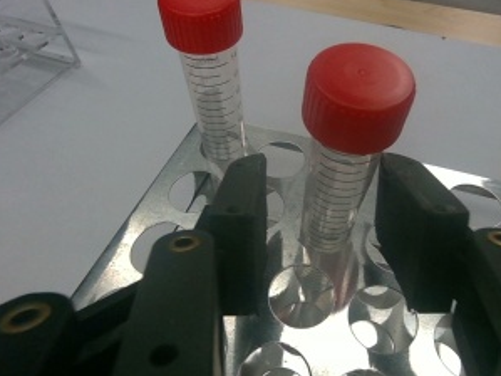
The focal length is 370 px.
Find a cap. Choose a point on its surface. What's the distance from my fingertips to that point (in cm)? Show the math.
Where the fingertips would meet: at (324, 215), depth ≈ 11.2 cm
Cap: at (359, 89), depth ≈ 6.5 cm
Forward = object depth - fingertip depth = 6.5 - 11.2 = -4.7 cm
Right of the fingertips ≈ 0.2 cm
Down from the fingertips ≈ -2.6 cm
Distance = √(forward² + right² + down²) = √((-4.7)² + 0.2² + (-2.6)²) = 5.4 cm
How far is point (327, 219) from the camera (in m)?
0.087
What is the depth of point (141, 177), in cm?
22.7
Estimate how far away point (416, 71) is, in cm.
28.9
